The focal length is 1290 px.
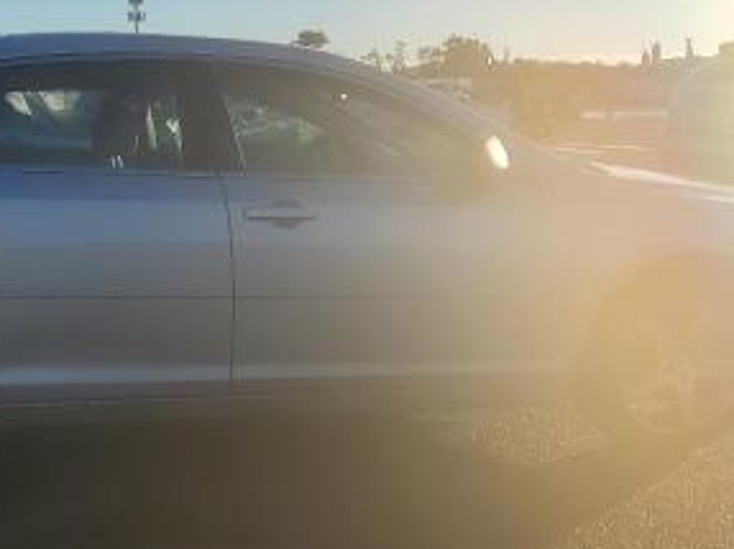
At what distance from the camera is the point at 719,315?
17.9ft

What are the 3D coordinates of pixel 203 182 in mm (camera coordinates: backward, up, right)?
(-4486, 321, -569)

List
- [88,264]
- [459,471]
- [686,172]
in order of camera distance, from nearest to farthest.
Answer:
[88,264]
[459,471]
[686,172]

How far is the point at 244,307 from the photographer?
14.7 ft

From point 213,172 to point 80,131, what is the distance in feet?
1.59

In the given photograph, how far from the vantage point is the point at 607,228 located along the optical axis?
5107 mm

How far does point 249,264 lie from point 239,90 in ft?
2.16

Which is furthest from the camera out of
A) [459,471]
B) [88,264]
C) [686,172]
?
[686,172]

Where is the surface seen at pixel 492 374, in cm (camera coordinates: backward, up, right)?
(-498, -38, 47)

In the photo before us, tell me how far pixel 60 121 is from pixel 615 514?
93.1 inches

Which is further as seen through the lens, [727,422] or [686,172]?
[686,172]

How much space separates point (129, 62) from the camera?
4572 mm

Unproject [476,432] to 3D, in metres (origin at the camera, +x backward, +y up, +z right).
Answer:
(-5.60, -0.68, 0.46)

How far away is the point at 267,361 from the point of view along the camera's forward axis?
458 cm

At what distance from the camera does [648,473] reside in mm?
5126

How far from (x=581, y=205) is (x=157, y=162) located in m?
1.65

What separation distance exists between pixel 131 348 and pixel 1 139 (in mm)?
842

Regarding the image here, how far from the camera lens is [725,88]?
1406cm

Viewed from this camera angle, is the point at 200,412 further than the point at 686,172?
No

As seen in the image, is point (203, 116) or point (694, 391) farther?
point (694, 391)

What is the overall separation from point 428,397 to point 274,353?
0.66 metres

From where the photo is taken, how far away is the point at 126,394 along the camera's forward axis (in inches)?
175

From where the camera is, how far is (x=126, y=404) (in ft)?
14.6
